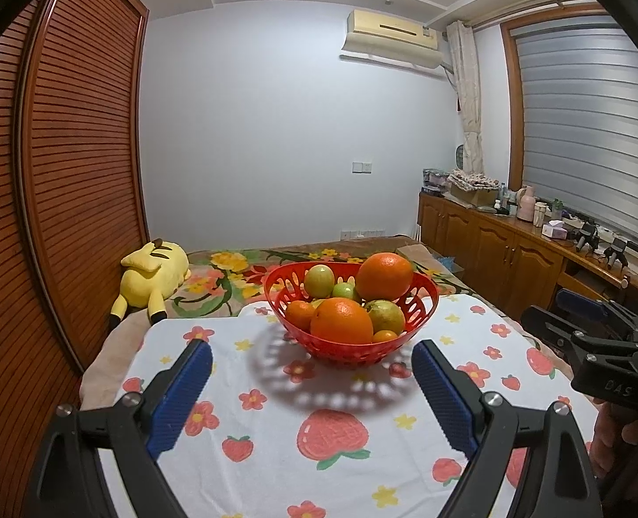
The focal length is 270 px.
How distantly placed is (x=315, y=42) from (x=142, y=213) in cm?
185.4

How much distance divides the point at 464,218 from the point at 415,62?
1.447 meters

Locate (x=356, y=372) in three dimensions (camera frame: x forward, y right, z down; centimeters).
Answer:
(34.9, 5.3, 15.7)

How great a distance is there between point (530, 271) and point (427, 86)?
1839mm

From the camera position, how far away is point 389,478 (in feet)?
0.650

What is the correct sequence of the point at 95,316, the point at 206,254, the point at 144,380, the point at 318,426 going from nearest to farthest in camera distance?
the point at 318,426 < the point at 144,380 < the point at 95,316 < the point at 206,254

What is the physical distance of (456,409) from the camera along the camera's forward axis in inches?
2.83

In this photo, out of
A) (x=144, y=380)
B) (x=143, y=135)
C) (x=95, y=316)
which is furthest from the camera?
(x=143, y=135)

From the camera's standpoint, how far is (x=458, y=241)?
1.881 meters

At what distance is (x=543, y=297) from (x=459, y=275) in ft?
2.451

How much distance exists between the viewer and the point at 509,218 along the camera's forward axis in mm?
1506

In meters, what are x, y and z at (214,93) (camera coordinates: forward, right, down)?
(1.714, -0.799, -1.299)

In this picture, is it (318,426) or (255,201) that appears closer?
(318,426)

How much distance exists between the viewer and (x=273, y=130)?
1.934 meters

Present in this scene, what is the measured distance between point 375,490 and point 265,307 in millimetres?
662

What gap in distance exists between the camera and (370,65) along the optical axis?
72.49 inches

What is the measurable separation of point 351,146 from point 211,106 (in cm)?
117.7

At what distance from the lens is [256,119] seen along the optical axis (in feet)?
6.144

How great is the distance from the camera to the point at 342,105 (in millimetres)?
1952

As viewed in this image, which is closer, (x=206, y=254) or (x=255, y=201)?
(x=206, y=254)

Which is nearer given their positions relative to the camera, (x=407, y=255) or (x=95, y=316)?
(x=95, y=316)

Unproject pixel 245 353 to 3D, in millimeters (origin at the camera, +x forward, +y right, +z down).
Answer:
(378, -109, 142)

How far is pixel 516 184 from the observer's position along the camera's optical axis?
1.632 meters
